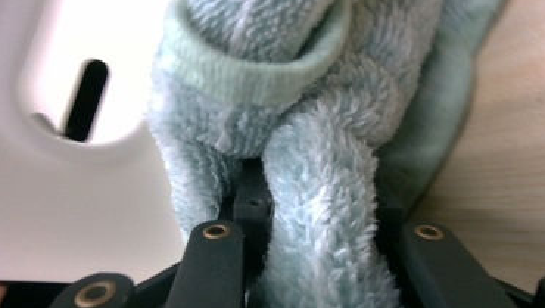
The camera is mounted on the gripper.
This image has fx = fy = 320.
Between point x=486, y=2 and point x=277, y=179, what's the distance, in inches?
3
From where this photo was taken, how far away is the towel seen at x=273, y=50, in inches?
3
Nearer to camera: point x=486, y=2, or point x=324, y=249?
point x=324, y=249
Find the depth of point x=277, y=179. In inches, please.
3
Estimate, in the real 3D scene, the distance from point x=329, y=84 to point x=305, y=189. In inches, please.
1
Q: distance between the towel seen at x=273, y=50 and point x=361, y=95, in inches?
1
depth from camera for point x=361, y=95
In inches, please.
3
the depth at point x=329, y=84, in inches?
3
